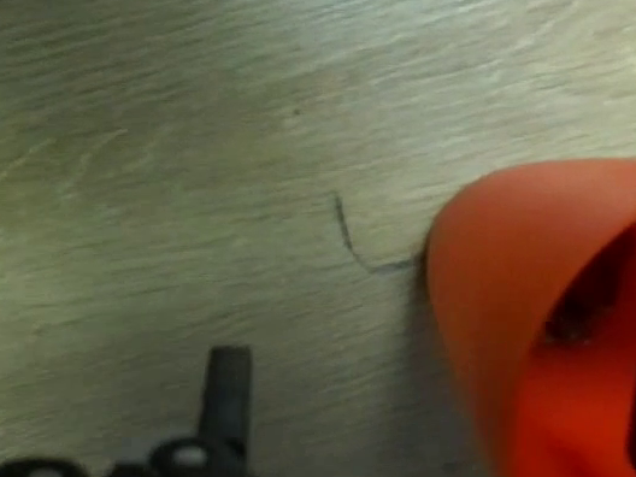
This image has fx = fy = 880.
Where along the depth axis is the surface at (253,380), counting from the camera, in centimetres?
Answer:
28 cm
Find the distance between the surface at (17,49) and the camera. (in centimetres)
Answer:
26 cm
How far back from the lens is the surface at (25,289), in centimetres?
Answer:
27 cm
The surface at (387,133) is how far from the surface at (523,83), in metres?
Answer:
0.04 m
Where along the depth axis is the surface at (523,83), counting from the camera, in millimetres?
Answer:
269 mm
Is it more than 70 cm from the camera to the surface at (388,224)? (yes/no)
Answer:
no
